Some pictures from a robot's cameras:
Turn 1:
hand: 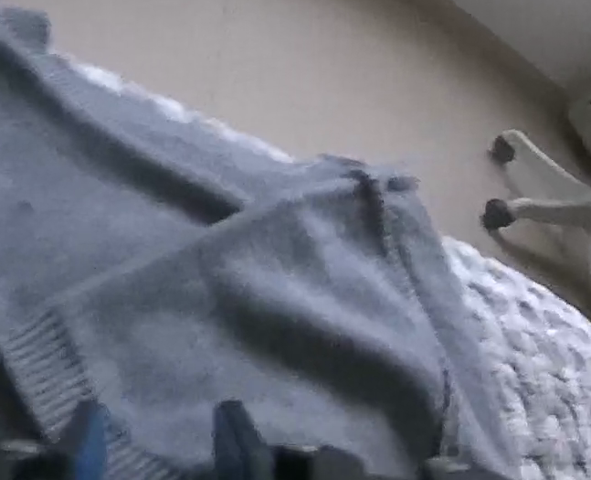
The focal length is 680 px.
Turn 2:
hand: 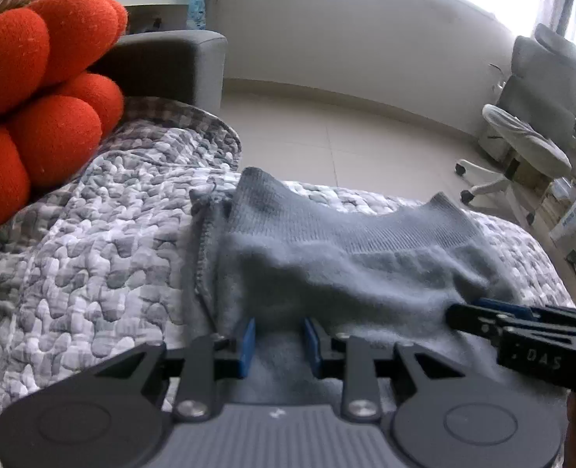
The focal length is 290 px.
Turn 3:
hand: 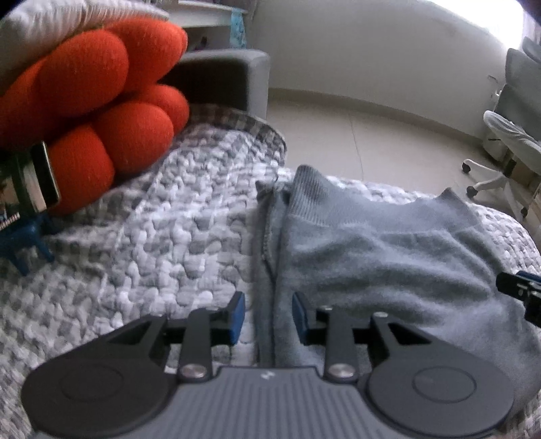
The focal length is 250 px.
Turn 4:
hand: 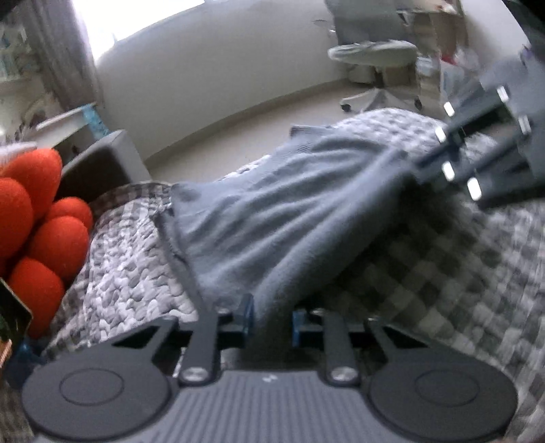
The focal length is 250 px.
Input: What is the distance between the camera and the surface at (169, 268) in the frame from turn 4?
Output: Roughly 25.7 centimeters from the viewpoint.
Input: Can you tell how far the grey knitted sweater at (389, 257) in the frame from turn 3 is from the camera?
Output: Maybe 19.0 centimeters.
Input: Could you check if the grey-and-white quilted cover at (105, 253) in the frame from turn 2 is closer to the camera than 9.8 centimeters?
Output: No
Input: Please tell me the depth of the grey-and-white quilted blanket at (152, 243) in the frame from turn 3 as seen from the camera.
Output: It's about 22.2 centimeters away.
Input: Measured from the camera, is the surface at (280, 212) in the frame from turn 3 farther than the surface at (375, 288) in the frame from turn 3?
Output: Yes
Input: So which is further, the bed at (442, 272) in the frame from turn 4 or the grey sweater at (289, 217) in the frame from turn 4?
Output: The grey sweater sits farther back.
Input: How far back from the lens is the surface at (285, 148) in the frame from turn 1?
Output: That's 113.9 centimeters.
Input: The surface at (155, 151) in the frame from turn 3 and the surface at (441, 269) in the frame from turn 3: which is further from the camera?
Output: The more distant is the surface at (155, 151) in the frame from turn 3.
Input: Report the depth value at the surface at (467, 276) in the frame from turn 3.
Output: About 18.2 centimeters from the camera.
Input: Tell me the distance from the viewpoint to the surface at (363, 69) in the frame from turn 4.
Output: It's 172.9 centimeters away.
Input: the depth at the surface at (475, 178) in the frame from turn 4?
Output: It's about 10.5 centimeters away.
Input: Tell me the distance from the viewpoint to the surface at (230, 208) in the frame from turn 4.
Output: Around 25.6 centimeters.
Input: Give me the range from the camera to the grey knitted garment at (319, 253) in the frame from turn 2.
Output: Depth: 19.1 centimeters.
